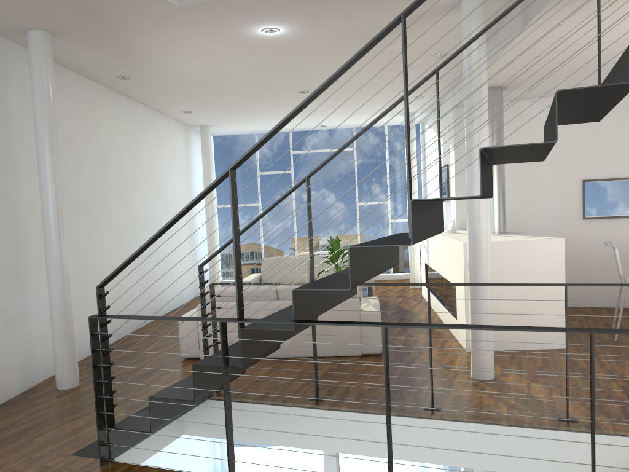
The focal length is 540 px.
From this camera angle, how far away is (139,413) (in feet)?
9.00

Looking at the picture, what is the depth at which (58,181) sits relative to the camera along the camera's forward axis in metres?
3.67

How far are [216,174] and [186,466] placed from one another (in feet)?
14.3

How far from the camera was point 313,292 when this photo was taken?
240 cm

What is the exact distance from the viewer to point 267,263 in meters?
7.00

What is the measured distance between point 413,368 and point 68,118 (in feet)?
11.1

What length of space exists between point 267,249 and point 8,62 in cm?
537

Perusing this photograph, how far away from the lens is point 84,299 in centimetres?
460

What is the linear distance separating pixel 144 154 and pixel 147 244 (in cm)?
392

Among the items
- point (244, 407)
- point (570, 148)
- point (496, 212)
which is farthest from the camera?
point (570, 148)

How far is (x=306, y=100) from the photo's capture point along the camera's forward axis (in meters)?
2.10

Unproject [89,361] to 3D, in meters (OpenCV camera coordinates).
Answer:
(-1.83, 0.91, 4.45)

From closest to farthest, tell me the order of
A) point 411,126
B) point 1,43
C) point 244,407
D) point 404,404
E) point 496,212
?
point 404,404 → point 244,407 → point 1,43 → point 496,212 → point 411,126

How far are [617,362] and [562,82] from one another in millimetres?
2622

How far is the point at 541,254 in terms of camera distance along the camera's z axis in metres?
4.11

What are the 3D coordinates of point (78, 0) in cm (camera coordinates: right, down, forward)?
(-135, -143, 312)

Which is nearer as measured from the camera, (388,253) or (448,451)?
(388,253)

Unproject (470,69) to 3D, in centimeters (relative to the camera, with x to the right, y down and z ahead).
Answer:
(97, -112, 337)

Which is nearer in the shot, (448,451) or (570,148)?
(448,451)

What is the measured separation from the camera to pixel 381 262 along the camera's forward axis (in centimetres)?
258

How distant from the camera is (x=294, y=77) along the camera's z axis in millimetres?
5135

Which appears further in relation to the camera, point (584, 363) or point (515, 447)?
point (584, 363)

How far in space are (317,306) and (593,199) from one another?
14.4ft
